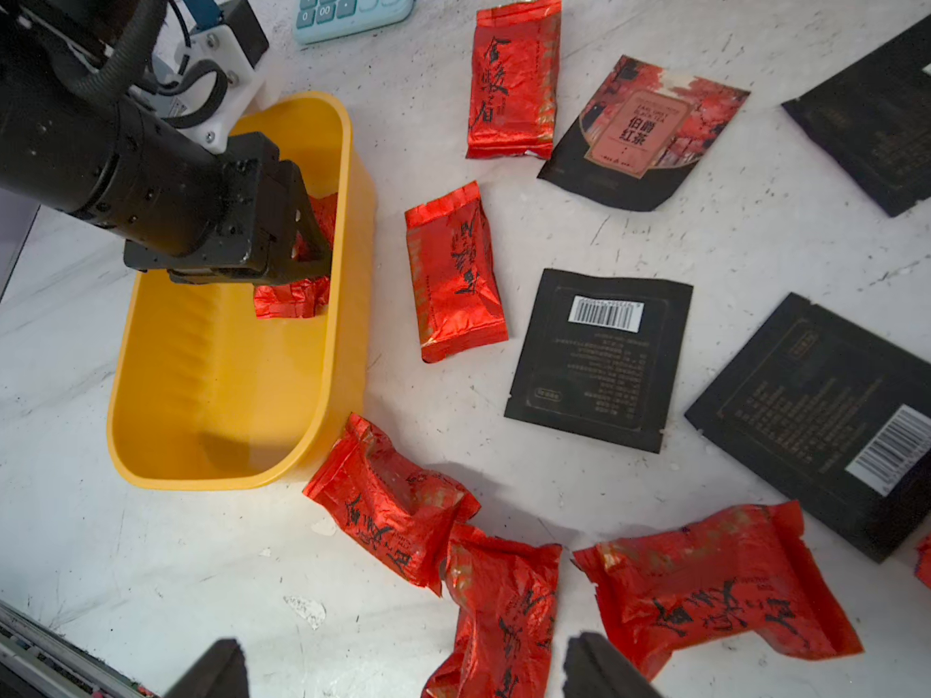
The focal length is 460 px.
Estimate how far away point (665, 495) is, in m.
0.224
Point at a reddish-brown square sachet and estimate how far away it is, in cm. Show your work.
Position in the image: (645, 127)
Edge pixels: (594, 200), (686, 74)
Apparent size = √((686 − 594)² + (200 − 74)²) = 156 px
Physical size ≈ 9.0 cm
Distance from the camera = focal length × physical size ÷ apparent size = 460 × 9.0 ÷ 156 = 26.5 cm
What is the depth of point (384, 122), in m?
0.361
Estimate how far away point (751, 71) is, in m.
0.262
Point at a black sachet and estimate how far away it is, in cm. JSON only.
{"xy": [925, 98], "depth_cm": 22.3}
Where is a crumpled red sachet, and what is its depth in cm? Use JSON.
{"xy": [493, 637], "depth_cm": 20.5}
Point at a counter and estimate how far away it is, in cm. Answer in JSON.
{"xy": [181, 588], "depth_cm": 31.6}
